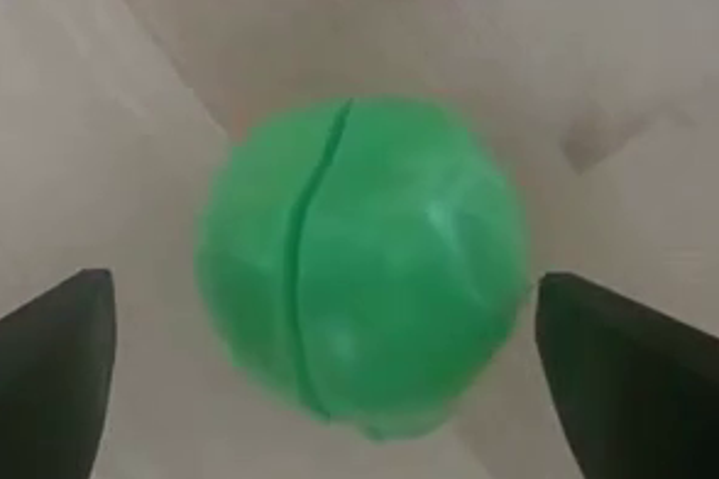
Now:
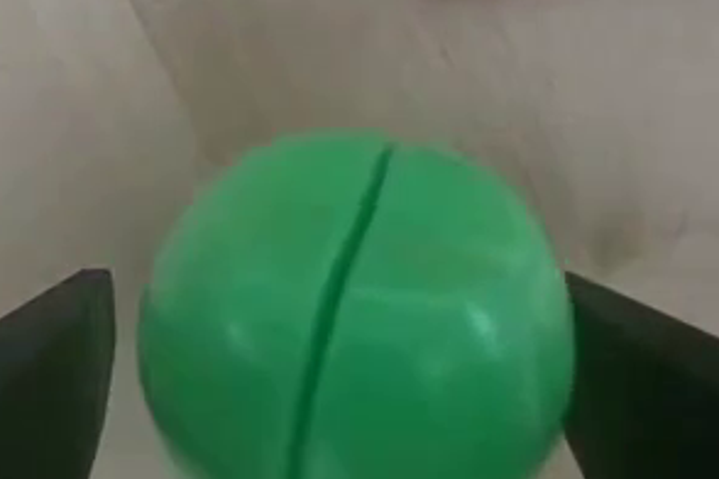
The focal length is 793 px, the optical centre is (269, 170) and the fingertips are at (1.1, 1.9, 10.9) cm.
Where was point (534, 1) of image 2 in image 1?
out of view
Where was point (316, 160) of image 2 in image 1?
[296, 122]
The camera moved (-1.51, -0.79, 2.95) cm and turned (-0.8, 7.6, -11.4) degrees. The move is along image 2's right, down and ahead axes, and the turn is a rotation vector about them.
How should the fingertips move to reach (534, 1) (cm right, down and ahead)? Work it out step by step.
Same point in image 1: out of view, so can't triangulate
Estimated depth ≈ 11.6 cm
Right of the camera = (x − centre x) × depth / focal length = (534 − 269) × 11.6 / 793 = 3.9 cm
Down from the camera = (y − centre y) × depth / focal length = (1 − 170) × 11.6 / 793 = -2.5 cm
Offset = (right, down, depth) − fingertips = (3.9, -2.5, 11.6) − (1.1, 1.9, 10.9) = (2.8, -4.4, 0.7) cm
Between the fingers? no
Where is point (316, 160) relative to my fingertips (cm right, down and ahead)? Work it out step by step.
Same point in image 1: (296, 122)
Lens distortion: small
Without the rotation = (296, 122) rotated by (0.8, -7.6, 11.4) degrees = (201, 107)
Parallax in x = 201 − 316 = -115 px
Pixels from centre = 201 − 269 = -68 px
Depth = (focal length × move right − pixels from centre × move ahead) / parallax = (793 × (-1.51) − (-68) × 2.95) / (-115) = (-1197.43 − (-200.6)) / (-115) = -996.83 / (-115) = 8.7 cm
Right of the camera = (x − centre x) × depth / focal length = (316 − 269) × 8.7 / 793 = 0.5 cm
Down from the camera = (y − centre y) × depth / focal length = (160 − 170) × 8.7 / 793 = -0.1 cm
Offset = (right, down, depth) − fingertips = (0.5, -0.1, 8.7) − (1.1, 1.9, 10.9) = (-0.6, -2.0, -2.2) cm
Between the fingers? no
